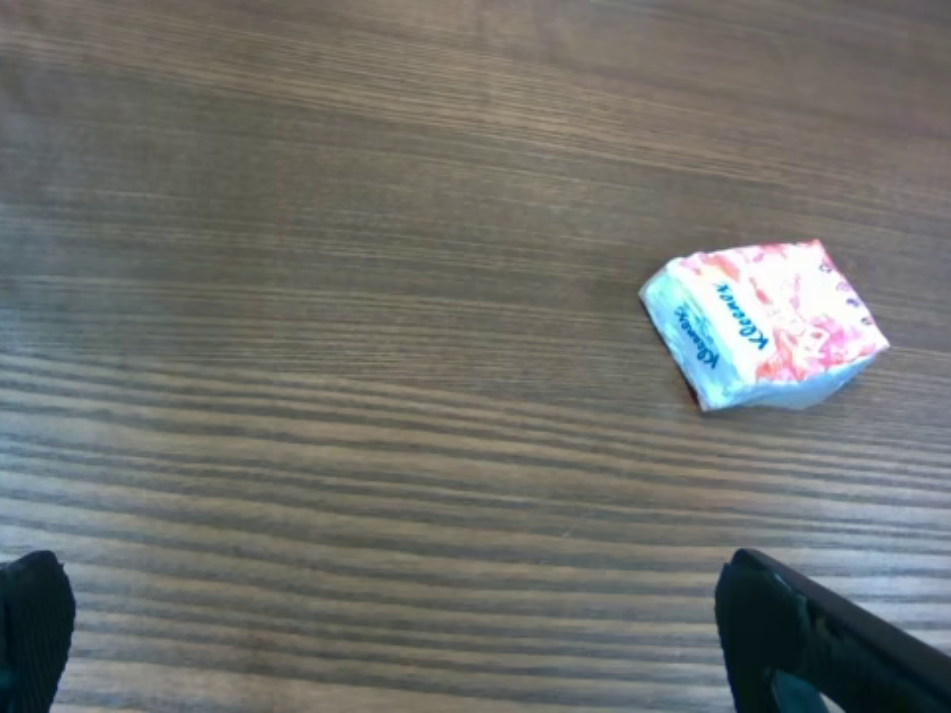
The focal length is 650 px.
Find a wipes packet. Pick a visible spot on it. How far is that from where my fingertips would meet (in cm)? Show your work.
Where the fingertips would meet: pixel (396, 585), depth ≈ 9.5 cm
Wipes packet: pixel (763, 319), depth ≈ 22.6 cm
Ahead = object depth − fingertip depth = 22.6 − 9.5 = 13.1 cm
Right of the fingertips ≈ 12.8 cm
Down from the fingertips ≈ -4.7 cm
Distance = √(ahead² + right² + down²) = √(13.1² + 12.8² + (-4.7)²) = 18.9 cm
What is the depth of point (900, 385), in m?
0.27
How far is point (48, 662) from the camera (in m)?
0.09
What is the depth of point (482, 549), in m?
0.20
